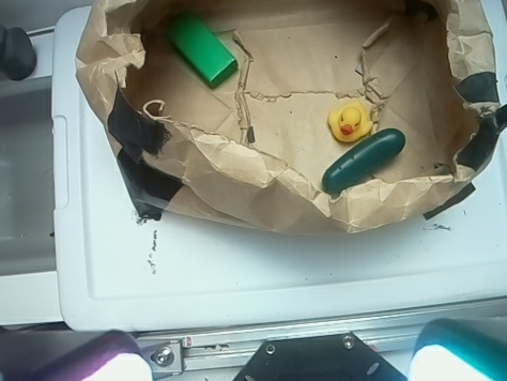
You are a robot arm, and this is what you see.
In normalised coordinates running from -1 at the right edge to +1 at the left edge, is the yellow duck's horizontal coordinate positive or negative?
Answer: negative
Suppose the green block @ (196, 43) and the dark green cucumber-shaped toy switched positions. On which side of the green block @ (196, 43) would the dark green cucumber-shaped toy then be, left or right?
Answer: left
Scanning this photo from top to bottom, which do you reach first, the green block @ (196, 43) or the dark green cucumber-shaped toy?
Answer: the green block
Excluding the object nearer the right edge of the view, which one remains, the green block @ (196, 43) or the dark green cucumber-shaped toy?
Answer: the green block
